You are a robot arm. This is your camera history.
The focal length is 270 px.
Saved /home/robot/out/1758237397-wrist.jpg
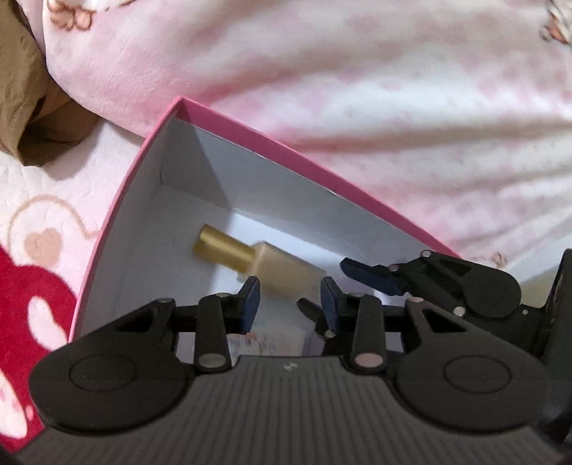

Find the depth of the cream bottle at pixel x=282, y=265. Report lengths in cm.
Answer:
Approximately 20.2 cm
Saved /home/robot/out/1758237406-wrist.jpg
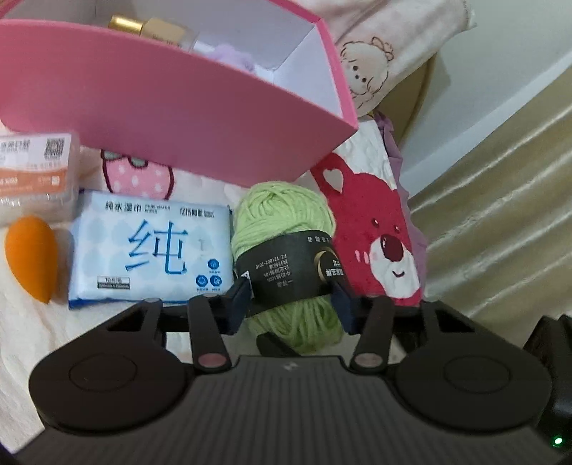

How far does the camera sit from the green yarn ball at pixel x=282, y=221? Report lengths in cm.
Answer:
Approximately 16.3 cm
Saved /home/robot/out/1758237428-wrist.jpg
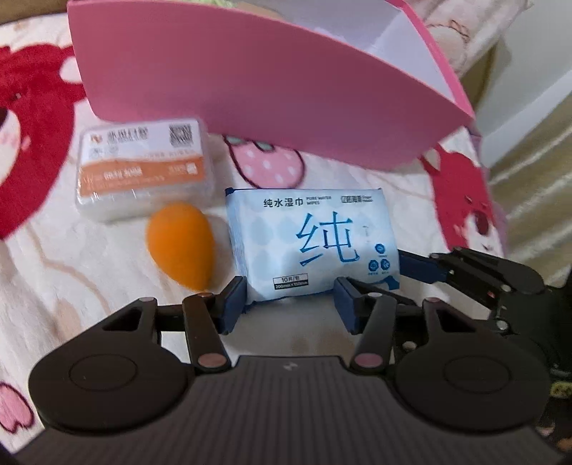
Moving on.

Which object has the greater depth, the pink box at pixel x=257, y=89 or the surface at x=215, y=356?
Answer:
The pink box at pixel x=257, y=89
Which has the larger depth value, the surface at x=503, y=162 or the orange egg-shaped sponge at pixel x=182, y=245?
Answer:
The surface at x=503, y=162
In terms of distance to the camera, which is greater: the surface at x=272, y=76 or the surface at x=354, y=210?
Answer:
The surface at x=354, y=210
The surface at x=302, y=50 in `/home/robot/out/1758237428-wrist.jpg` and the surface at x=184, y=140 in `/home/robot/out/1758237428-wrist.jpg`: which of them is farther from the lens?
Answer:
The surface at x=184, y=140 in `/home/robot/out/1758237428-wrist.jpg`
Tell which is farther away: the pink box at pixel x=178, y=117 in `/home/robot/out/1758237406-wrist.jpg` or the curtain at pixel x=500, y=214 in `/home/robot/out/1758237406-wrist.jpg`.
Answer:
The curtain
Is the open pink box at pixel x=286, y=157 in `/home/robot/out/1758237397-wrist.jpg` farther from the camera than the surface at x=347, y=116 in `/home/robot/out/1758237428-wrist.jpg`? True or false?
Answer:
False
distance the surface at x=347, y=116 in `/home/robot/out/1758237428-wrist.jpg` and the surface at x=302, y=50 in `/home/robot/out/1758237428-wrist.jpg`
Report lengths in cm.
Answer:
Approximately 6.4 cm
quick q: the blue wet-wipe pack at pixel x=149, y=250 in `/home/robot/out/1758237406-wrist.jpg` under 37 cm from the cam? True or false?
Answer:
True
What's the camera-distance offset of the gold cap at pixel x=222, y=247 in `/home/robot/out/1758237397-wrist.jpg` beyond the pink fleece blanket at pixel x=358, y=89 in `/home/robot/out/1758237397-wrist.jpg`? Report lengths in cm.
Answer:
Approximately 5.3 cm
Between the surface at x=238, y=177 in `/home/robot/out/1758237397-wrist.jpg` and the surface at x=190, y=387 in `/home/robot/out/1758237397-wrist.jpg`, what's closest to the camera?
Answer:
The surface at x=190, y=387 in `/home/robot/out/1758237397-wrist.jpg`
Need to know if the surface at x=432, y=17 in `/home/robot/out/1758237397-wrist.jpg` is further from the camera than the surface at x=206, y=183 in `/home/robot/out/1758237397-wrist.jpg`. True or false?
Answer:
False
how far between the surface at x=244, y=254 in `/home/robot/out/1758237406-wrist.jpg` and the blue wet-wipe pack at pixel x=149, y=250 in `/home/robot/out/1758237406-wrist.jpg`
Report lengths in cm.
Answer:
Approximately 6.1 cm
